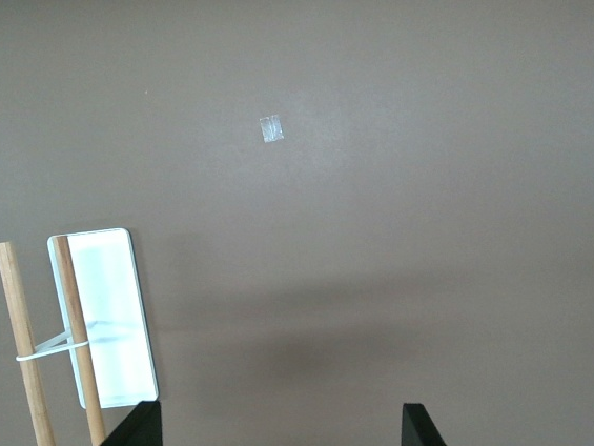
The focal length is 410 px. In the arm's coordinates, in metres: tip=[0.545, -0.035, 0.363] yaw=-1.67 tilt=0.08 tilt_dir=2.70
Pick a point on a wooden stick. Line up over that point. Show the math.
Wooden stick: pixel (5, 252)
Where the gripper would land: (308, 259)
Offset right in the picture ≈ -0.292 m
Offset up in the picture ≈ 0.033 m
Picture right, in the arm's axes = (cos(yaw), sin(yaw)) = (cos(-1.67), sin(-1.67)) = (-0.099, -0.995)
Picture up, in the arm's axes = (-sin(yaw), cos(yaw)) = (0.995, -0.099)
Move = offset right * picture right + offset up * picture up = -0.292 * (-0.099, -0.995) + 0.033 * (0.995, -0.099) = (0.062, 0.287) m
Goal = tip + move = (0.545, -0.035) + (0.062, 0.287) = (0.607, 0.252) m
Length of the move = sqrt(0.062^2 + 0.287^2) = 0.294 m
Lined up already (within 0.02 m)? 0.294 >= 0.02, so no
